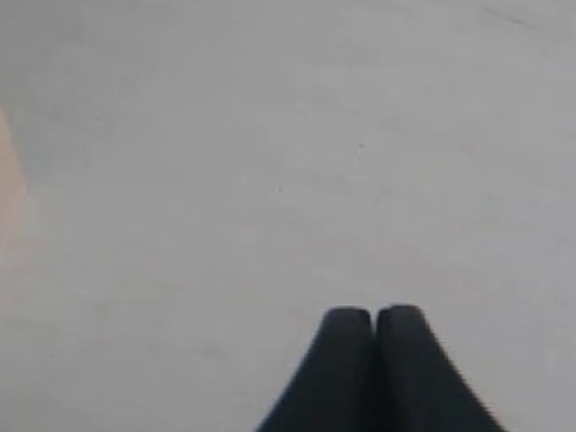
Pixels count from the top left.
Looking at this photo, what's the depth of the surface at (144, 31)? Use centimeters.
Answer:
44.5 centimetres.
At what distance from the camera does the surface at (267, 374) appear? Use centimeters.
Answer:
38.6 centimetres.
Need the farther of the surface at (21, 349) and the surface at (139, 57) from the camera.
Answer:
The surface at (139, 57).
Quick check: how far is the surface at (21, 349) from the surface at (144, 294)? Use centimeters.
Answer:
5.4 centimetres.
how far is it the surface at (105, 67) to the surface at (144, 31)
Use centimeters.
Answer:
2.9 centimetres.
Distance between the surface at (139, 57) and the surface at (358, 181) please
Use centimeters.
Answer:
13.0 centimetres.
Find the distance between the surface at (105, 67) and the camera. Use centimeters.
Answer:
43.5 centimetres.
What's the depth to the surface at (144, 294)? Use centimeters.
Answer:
39.3 centimetres.
